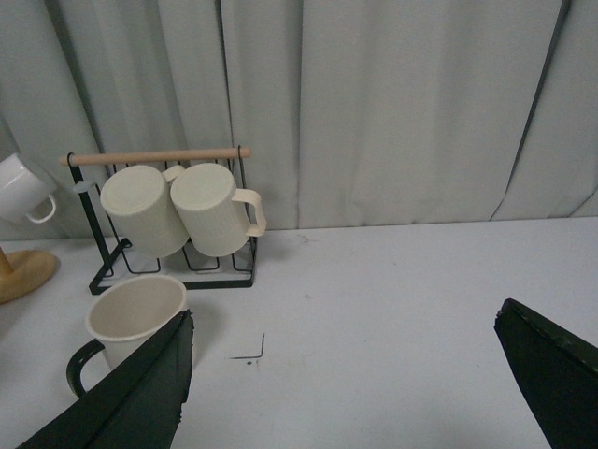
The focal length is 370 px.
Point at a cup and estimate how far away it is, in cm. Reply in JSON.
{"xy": [208, 200], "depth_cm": 41.4}
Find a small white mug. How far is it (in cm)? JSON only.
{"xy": [135, 200], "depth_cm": 41.2}
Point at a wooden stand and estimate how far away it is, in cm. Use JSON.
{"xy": [25, 270], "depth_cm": 54.4}
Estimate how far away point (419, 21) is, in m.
0.461
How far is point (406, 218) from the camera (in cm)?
64.2
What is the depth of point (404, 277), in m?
0.528
